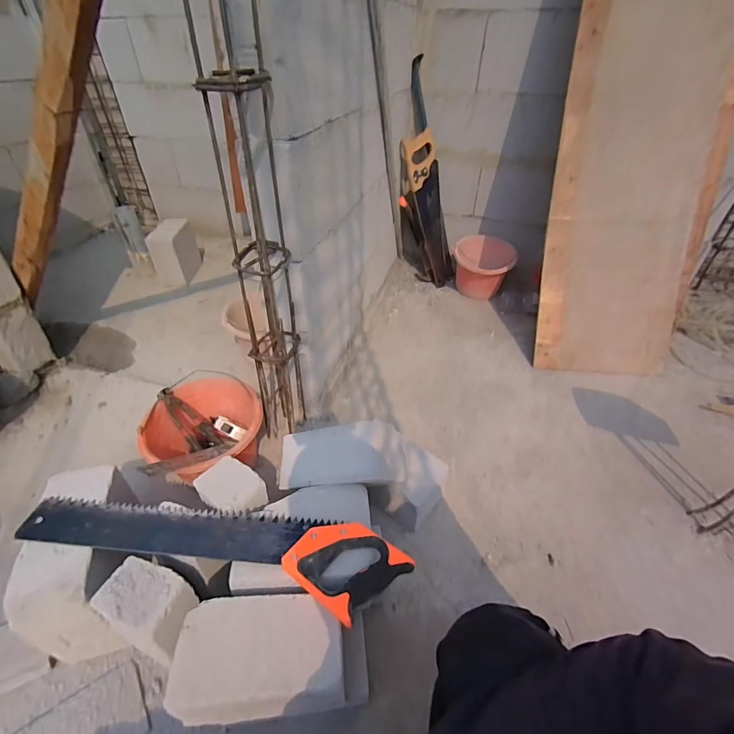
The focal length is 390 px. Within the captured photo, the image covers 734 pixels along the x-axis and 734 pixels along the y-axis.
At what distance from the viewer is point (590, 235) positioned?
1085mm

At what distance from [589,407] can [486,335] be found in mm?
376

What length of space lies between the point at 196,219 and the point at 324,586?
1876 millimetres

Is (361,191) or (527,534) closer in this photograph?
(527,534)

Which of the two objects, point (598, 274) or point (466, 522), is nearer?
point (466, 522)

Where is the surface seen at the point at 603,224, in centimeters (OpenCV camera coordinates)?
(65.4, -39.4, 107.4)

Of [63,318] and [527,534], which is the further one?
[63,318]

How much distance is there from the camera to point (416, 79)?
4.269ft

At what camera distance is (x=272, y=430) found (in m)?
0.948

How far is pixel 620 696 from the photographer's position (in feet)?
0.854

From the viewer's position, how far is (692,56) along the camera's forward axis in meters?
0.986

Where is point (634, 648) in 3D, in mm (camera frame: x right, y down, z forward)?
(193, 203, 281)

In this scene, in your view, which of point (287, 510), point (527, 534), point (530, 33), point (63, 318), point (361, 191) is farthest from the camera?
point (63, 318)

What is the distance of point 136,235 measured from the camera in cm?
153.6

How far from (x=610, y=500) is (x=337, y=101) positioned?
3.254 feet

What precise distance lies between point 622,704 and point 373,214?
1145mm

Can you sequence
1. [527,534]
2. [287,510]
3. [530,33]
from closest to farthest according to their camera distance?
[287,510] → [527,534] → [530,33]

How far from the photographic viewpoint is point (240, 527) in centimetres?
57.1

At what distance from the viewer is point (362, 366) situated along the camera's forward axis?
115.7 centimetres

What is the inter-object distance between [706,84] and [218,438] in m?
1.530

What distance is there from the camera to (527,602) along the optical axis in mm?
679

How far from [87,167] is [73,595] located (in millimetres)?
1950

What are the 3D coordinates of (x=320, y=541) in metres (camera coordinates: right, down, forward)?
(-0.065, 0.246, 0.546)
